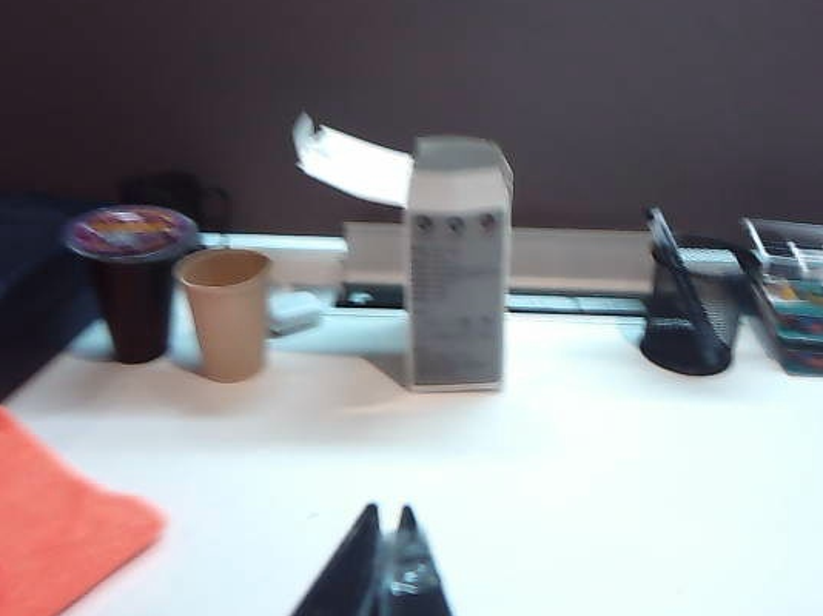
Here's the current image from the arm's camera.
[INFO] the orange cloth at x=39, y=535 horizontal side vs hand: left
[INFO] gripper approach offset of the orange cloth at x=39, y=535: 8.4 inches
